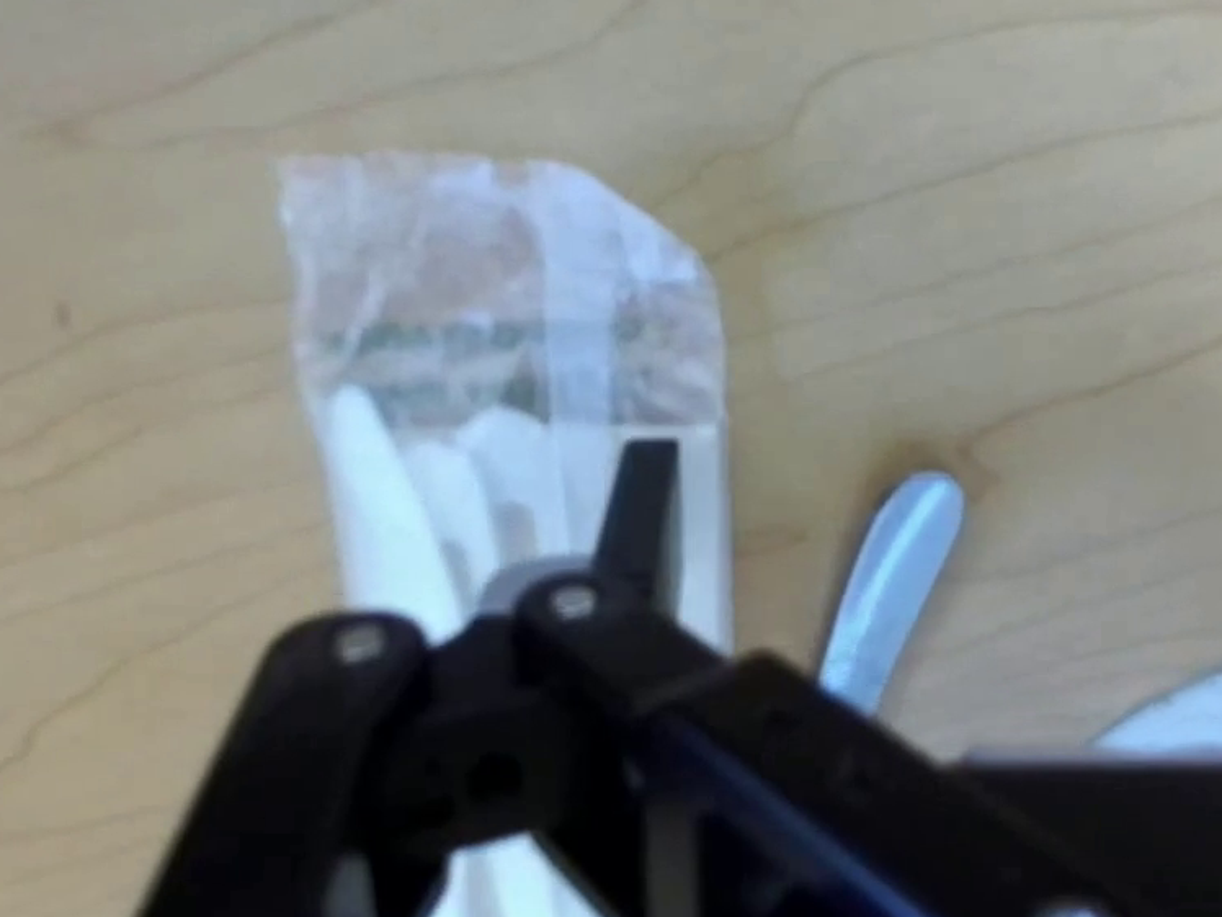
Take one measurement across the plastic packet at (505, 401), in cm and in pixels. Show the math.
Physical span ≈ 5.7 cm
Edges: (308, 409), (724, 394)
Span in the image = √((724 − 308)² + (409 − 394)²) = 416 px
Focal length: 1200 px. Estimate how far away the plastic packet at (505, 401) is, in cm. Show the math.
Depth = focal length × physical span ÷ span in the image = 1200 × 5.7 ÷ 416 = 16.4 cm
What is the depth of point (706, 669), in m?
0.098
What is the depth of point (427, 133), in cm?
15.4
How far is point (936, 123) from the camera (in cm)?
16.3
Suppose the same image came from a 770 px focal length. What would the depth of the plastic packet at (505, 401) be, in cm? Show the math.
Depth = focal length × physical span ÷ span in the image = 770 × 5.7 ÷ 416 = 10.6 cm
